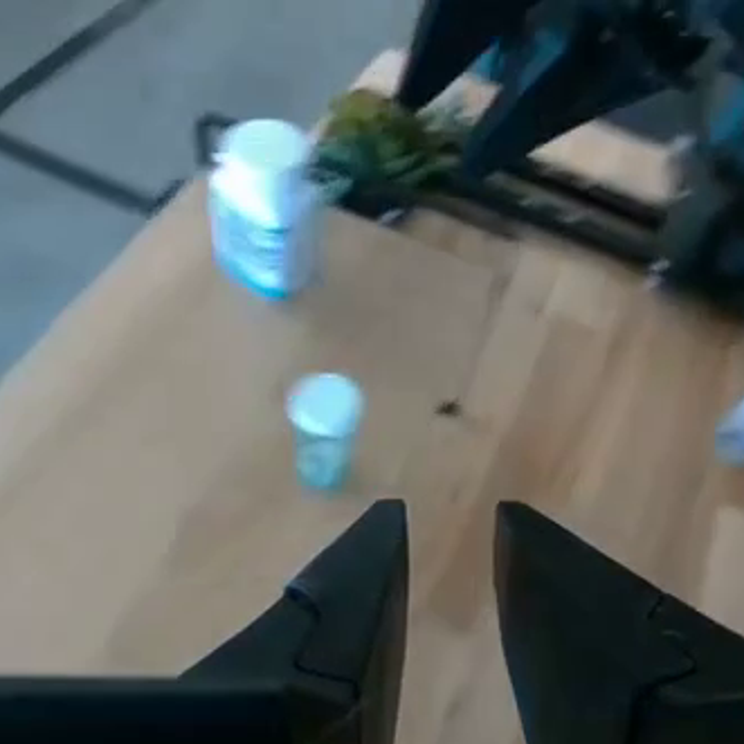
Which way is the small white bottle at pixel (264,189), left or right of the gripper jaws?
Left
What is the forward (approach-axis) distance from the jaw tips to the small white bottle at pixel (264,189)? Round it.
Roughly 26 centimetres
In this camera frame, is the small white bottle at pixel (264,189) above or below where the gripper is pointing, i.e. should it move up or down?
Up
